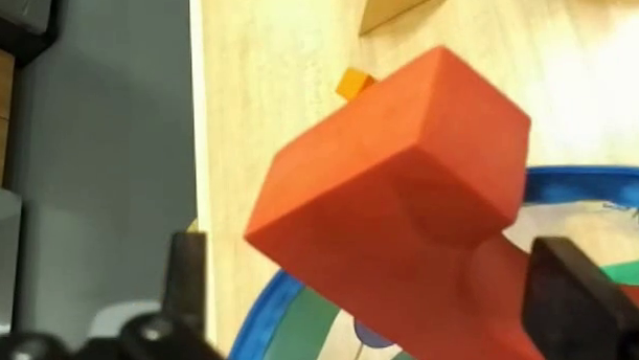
The straight-line distance between the surface at (564, 39) and the surface at (131, 79) is 76.3 inches.
The range from the camera to the surface at (564, 39) is 22.6 inches.
Measured from the camera, the closer of the surface at (475, 324) and the surface at (47, 162) is the surface at (475, 324).
Seen from the camera, the surface at (31, 353) lies at a depth of 4.2 inches.
The distance from the camera to the surface at (36, 151) is 102.5 inches.
Between the surface at (47, 162) and the surface at (475, 324), the distance is 99.1 inches.
The picture puts the surface at (505, 14) at a depth of 24.1 inches.
